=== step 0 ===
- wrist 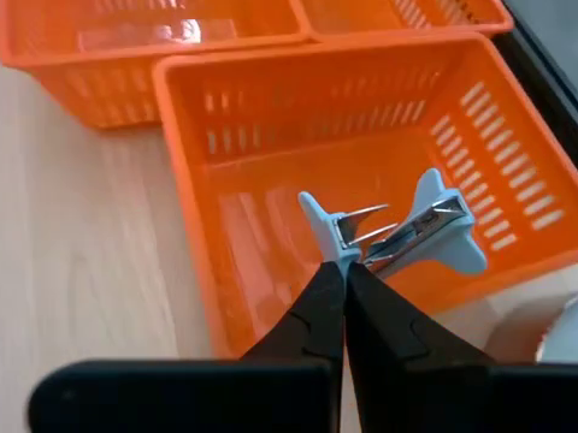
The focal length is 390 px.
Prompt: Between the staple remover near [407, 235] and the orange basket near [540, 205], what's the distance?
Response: 84 millimetres

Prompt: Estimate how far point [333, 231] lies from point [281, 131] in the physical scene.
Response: 85 millimetres

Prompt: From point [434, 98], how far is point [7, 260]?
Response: 205 millimetres

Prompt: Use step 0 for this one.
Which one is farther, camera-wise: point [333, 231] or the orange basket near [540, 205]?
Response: the orange basket near [540, 205]

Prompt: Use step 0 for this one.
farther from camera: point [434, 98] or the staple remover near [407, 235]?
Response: point [434, 98]

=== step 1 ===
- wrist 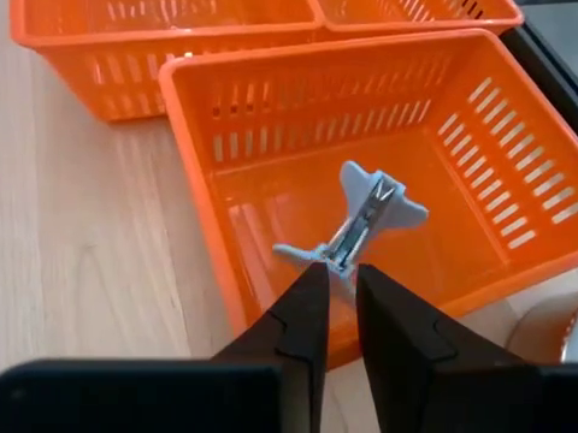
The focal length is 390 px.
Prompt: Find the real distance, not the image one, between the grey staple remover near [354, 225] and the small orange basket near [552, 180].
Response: 97 millimetres

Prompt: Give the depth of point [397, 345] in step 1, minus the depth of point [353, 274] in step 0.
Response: -25 millimetres

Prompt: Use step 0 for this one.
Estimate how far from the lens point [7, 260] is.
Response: 160 millimetres

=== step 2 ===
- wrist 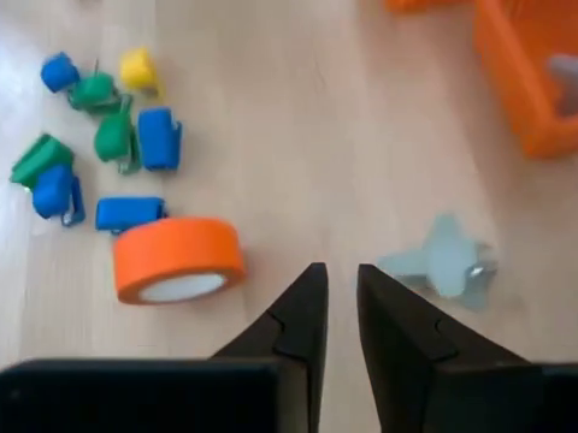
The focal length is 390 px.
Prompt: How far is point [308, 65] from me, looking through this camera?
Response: 258 millimetres

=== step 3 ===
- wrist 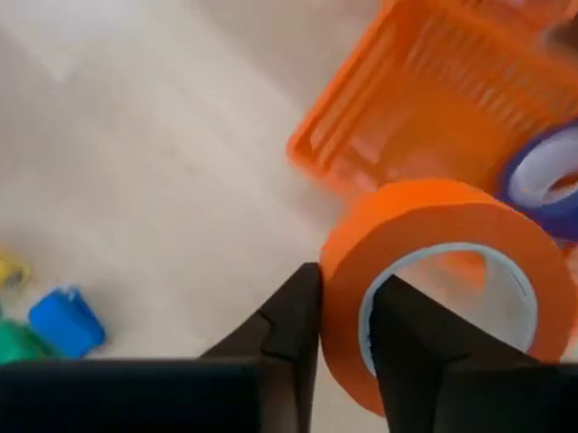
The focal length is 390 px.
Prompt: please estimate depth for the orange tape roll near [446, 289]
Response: 220 millimetres

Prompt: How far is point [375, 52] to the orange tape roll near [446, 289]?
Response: 136 millimetres

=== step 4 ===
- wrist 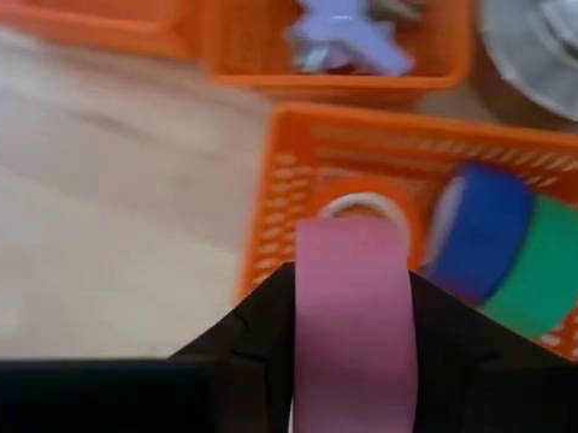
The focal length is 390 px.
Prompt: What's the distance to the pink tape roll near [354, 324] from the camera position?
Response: 78 millimetres

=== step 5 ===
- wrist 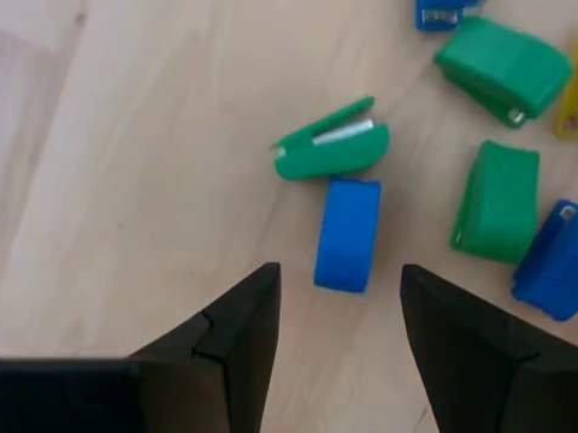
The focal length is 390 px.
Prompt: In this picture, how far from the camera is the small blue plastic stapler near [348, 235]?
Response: 125 millimetres

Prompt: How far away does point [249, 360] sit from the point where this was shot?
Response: 72 millimetres

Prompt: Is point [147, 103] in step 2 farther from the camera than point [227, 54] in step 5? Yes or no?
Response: yes

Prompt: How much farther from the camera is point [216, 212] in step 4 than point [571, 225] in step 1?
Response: 73 millimetres

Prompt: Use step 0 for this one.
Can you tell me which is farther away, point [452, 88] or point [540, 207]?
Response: point [452, 88]

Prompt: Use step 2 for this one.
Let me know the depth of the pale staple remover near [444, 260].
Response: 180 millimetres

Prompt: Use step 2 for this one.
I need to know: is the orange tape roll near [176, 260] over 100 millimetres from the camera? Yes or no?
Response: yes

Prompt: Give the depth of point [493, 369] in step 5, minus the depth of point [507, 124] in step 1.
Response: -112 millimetres

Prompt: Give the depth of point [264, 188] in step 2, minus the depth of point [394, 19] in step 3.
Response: 43 millimetres

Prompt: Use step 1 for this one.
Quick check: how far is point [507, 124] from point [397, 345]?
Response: 147 millimetres

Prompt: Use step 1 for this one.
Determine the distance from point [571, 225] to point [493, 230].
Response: 37 millimetres

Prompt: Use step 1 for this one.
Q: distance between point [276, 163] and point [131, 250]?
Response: 76 millimetres

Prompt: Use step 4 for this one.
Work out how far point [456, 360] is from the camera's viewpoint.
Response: 63 millimetres

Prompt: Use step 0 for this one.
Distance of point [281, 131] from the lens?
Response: 185 millimetres

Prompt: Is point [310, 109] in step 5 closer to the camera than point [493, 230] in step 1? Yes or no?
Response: yes

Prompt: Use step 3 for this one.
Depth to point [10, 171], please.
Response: 245 millimetres

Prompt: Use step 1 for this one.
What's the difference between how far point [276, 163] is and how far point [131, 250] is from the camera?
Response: 27 millimetres

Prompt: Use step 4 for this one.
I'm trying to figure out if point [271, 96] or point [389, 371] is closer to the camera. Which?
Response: point [389, 371]

